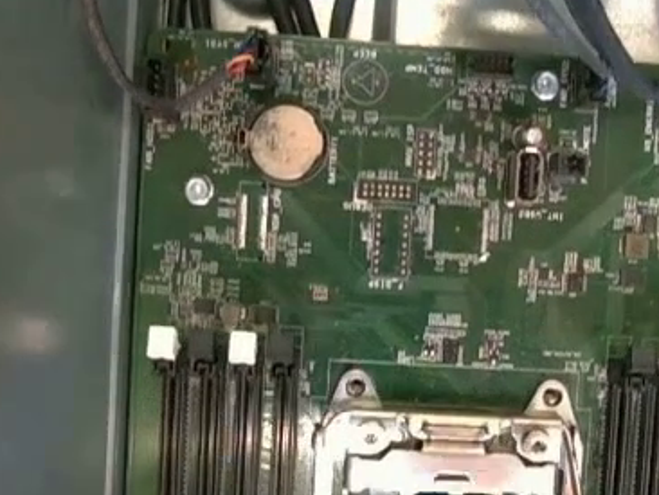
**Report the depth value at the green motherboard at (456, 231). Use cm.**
19.9

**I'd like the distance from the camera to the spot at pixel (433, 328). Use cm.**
20.0

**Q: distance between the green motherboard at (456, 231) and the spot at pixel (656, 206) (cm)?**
5.8

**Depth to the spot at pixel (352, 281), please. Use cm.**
20.1

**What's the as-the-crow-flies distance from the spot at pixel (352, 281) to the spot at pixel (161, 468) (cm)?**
7.3

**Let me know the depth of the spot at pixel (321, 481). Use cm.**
20.1

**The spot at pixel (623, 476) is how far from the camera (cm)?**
19.4

